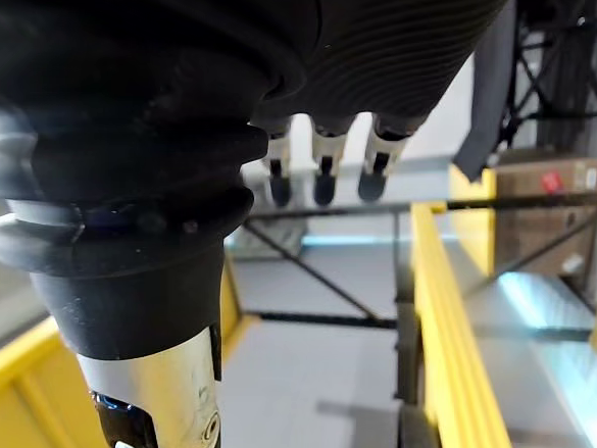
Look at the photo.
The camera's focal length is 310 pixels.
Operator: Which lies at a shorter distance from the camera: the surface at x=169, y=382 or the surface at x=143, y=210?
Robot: the surface at x=143, y=210
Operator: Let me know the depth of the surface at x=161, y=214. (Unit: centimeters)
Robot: 6cm
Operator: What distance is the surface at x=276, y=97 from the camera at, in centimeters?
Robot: 8cm
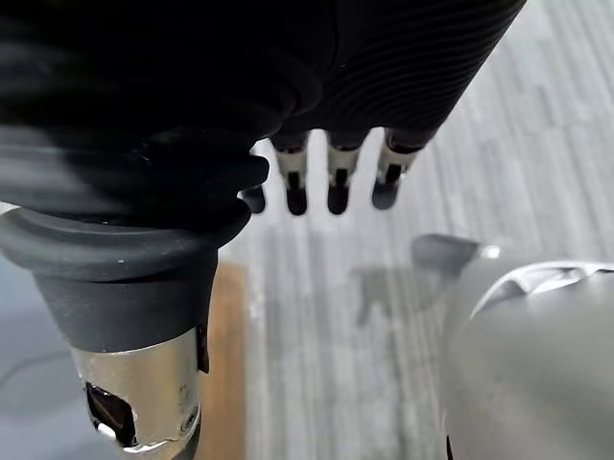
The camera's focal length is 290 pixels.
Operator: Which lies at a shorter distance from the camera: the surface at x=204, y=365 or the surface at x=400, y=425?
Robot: the surface at x=204, y=365
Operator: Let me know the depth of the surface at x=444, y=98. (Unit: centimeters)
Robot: 8cm
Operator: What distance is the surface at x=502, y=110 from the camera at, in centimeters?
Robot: 54cm
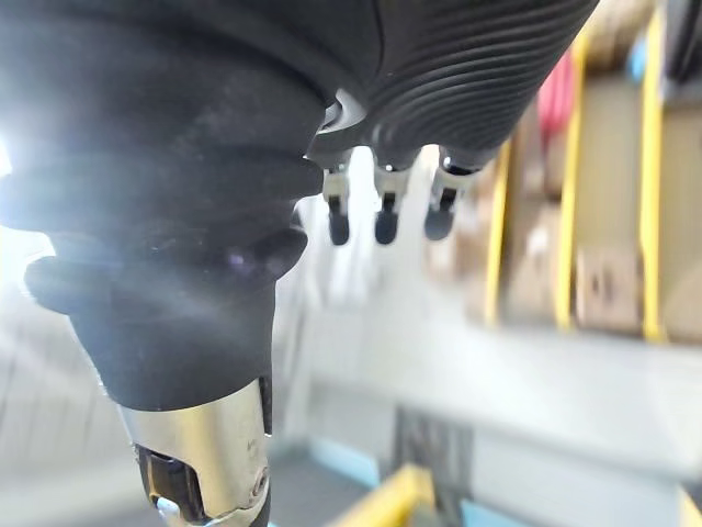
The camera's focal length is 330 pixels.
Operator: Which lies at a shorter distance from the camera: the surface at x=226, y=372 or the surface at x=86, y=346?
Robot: the surface at x=86, y=346
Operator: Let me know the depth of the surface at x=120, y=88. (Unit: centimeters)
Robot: 4cm
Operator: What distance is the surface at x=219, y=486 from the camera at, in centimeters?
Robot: 9cm
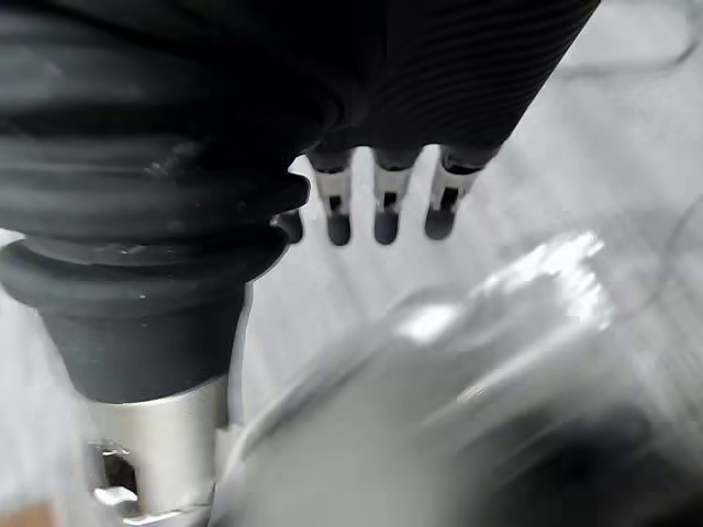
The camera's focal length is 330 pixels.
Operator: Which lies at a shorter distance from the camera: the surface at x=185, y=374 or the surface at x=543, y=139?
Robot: the surface at x=185, y=374
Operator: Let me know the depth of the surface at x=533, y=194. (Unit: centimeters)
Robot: 56cm
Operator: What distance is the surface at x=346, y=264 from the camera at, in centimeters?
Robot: 60cm
